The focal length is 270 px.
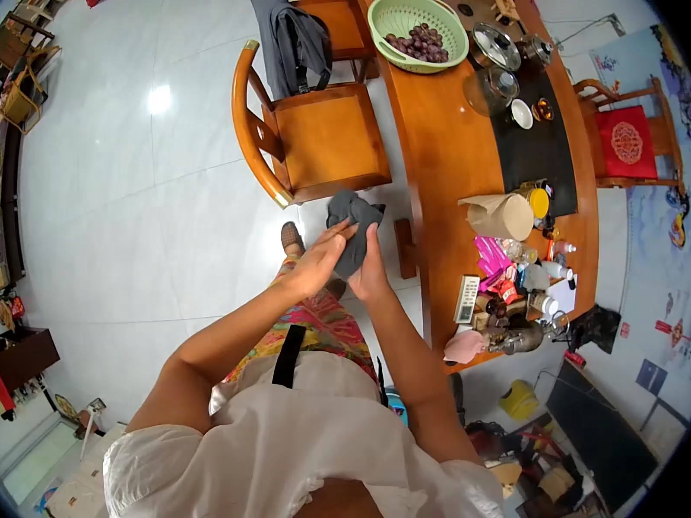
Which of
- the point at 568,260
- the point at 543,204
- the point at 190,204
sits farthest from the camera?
the point at 190,204

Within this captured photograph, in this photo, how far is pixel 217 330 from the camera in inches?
13.67

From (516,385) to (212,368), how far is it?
217.7cm

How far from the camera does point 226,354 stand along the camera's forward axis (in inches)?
13.66

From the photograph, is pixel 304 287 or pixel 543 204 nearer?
pixel 304 287

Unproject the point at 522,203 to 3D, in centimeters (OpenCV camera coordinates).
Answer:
(36.6, -10.6, 44.9)

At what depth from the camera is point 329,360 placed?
430 millimetres

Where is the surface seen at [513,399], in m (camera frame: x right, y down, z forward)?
(1.277, 1.062, 1.486)

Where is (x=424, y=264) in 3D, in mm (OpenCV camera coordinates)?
(193, 16, 627)

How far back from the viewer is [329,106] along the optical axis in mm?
808

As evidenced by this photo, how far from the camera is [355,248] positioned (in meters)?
0.44

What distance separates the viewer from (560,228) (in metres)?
0.64

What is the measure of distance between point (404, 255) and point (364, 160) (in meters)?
0.61

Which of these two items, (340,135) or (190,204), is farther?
(190,204)

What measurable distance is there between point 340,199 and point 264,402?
37.8 cm

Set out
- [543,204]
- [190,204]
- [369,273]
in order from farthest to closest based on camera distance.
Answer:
[190,204] > [543,204] > [369,273]

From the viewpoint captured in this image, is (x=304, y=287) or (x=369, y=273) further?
(x=369, y=273)

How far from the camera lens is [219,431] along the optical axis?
0.20 metres

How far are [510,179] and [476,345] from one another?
44.4 centimetres

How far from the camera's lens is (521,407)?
1494 mm

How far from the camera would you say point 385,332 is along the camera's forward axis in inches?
16.78

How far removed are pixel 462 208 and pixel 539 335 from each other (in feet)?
1.26

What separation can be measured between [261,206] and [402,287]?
2.738ft
